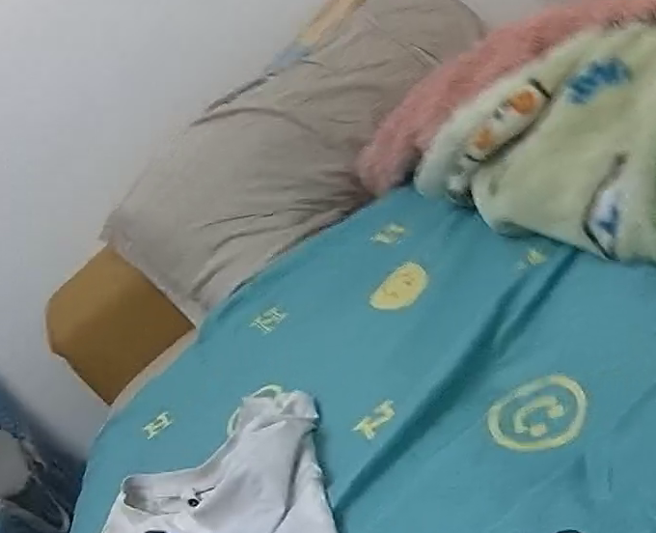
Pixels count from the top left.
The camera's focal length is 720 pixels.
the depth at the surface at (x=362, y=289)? 832 mm
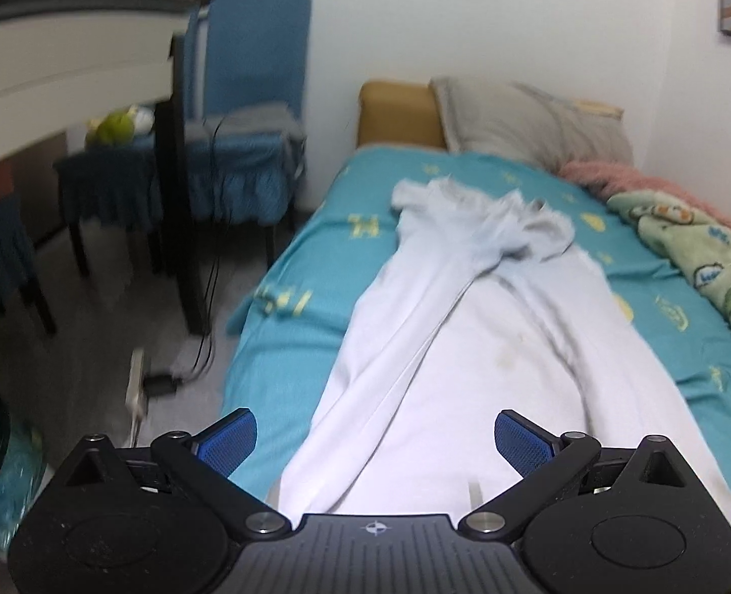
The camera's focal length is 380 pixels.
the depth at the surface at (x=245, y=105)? 1111 mm
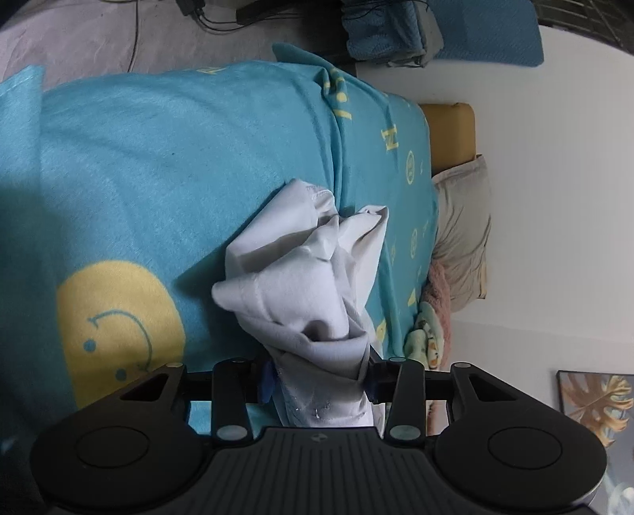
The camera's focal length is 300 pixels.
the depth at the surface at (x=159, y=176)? 122 mm
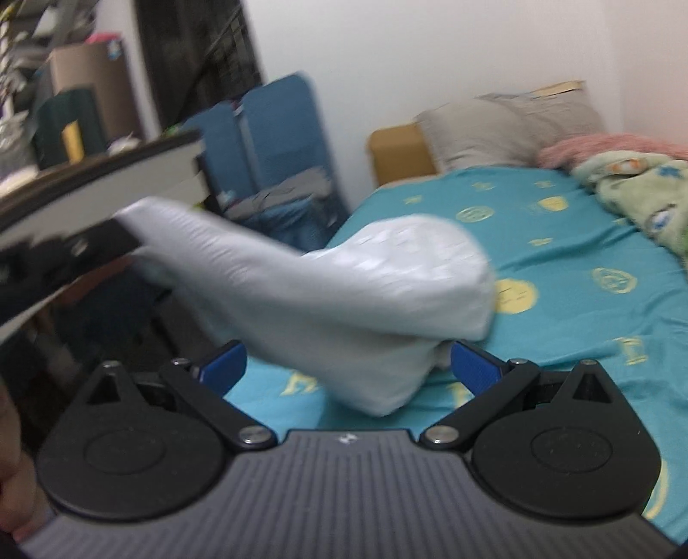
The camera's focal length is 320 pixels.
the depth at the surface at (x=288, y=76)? 1205 mm
